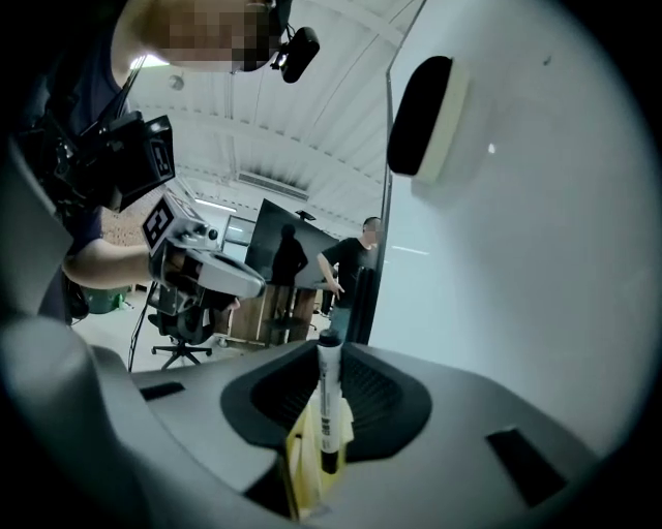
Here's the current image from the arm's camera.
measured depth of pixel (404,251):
5.1 in
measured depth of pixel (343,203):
137.8 in
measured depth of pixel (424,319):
3.6 in
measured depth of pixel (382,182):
98.0 in
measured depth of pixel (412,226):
4.9 in
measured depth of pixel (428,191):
4.3 in
